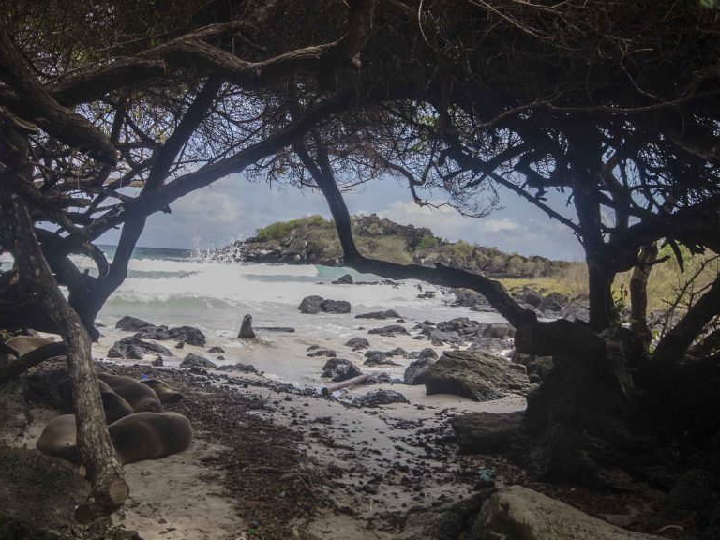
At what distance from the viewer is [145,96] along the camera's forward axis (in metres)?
6.73

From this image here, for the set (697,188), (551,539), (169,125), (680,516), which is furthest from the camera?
(169,125)

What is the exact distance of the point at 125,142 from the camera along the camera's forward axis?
24.6 feet

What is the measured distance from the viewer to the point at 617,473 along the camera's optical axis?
4.53 metres

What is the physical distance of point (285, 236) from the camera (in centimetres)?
6100

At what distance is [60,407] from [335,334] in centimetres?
1190

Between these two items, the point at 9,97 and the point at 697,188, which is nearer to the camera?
the point at 9,97

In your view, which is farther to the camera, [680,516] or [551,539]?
[680,516]

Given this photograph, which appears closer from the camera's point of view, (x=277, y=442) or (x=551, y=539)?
(x=551, y=539)

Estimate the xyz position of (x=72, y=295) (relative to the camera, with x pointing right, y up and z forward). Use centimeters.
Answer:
(-288, -26, 621)

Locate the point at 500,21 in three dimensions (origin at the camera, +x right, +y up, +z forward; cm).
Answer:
(95, 168, 407)

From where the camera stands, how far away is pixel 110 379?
19.9 ft

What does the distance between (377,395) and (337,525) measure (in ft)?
15.5

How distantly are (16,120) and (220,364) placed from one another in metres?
8.16

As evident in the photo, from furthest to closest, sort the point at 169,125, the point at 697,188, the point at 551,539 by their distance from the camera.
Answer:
1. the point at 169,125
2. the point at 697,188
3. the point at 551,539

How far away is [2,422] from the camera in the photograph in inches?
197

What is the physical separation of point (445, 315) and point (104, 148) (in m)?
21.4

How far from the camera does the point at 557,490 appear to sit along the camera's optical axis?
4.52 m

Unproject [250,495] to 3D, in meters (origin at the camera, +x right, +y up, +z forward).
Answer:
(-0.77, -1.59, 4.31)

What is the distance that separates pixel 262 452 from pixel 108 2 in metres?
4.00

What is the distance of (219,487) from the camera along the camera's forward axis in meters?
4.44

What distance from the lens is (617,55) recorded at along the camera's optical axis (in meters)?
4.07

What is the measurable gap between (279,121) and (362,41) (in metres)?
3.29
